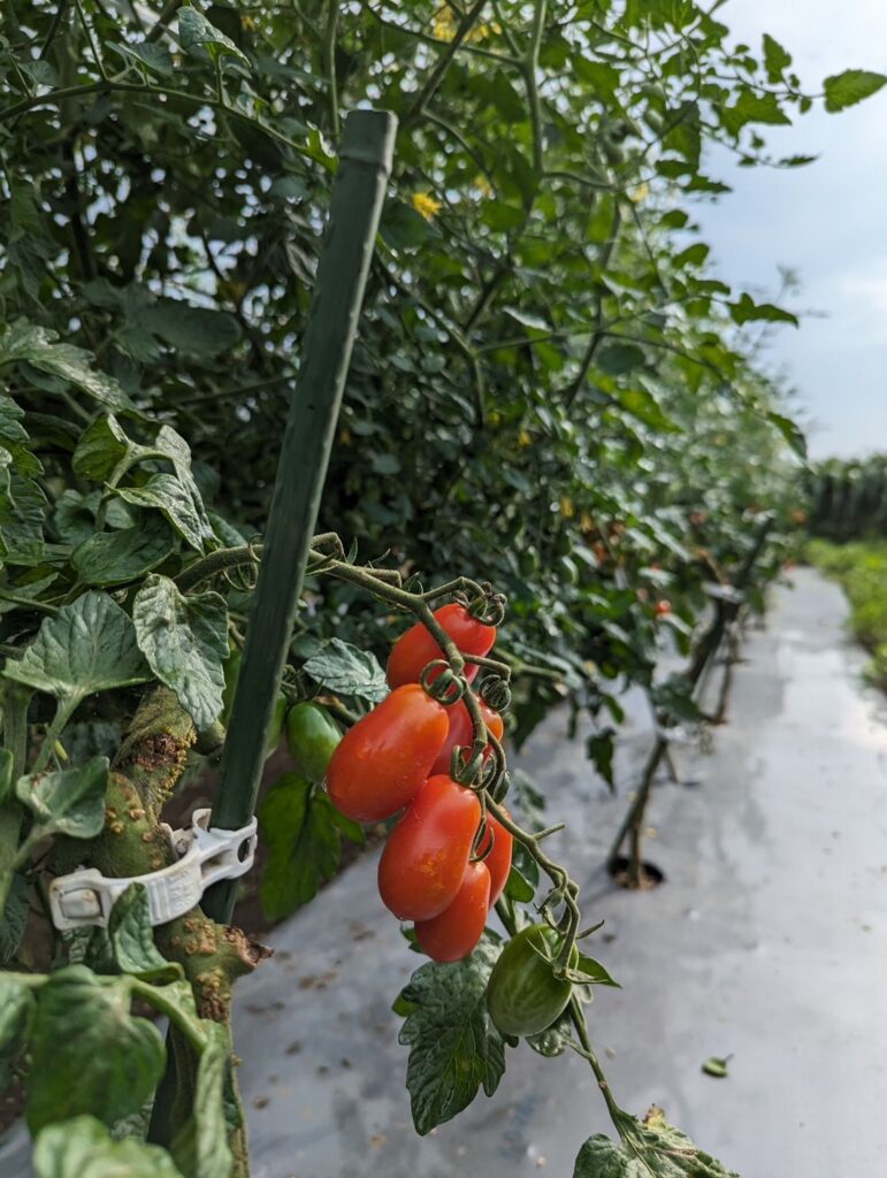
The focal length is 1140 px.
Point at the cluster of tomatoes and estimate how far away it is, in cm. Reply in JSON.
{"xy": [422, 786], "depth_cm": 35.8}
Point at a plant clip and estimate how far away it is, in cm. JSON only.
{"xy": [158, 885], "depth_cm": 30.1}
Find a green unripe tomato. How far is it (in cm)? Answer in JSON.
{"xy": [528, 983], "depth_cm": 38.3}
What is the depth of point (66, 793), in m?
0.297
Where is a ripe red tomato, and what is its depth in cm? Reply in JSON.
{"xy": [429, 850], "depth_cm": 34.5}
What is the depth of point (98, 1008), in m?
0.262
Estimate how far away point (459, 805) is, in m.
0.349
